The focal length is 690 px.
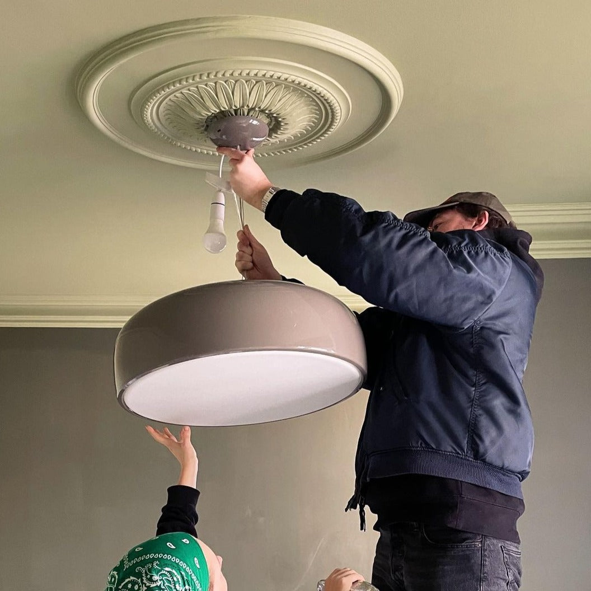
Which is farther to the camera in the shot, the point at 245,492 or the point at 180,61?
the point at 245,492

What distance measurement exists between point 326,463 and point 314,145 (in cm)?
148

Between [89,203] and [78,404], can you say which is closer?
[89,203]

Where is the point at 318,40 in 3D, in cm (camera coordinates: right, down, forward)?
(4, -40, 109)

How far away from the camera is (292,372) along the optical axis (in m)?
0.91

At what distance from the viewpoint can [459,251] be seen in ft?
3.05

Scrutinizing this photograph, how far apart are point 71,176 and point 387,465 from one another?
1032mm

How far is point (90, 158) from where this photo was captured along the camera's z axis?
4.94ft

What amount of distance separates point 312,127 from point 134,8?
0.43m

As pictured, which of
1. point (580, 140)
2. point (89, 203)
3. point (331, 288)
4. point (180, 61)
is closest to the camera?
point (180, 61)

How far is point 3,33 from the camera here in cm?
109

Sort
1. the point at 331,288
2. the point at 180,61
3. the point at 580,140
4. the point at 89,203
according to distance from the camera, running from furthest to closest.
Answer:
the point at 331,288 → the point at 89,203 → the point at 580,140 → the point at 180,61

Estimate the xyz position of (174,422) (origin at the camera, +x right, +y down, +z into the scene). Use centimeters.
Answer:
(-19, 20, 109)

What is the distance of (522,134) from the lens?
1.39 m

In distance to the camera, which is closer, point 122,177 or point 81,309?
point 122,177

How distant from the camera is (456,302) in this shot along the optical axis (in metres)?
0.91

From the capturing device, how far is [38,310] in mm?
2652

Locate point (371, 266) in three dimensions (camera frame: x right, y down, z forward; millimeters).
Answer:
(97, -37, 873)

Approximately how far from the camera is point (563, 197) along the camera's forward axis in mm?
1693

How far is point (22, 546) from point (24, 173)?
1.59 meters

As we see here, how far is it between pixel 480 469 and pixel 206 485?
1.77 meters

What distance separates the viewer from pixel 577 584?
5.63 ft

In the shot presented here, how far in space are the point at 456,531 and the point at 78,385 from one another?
2056 mm
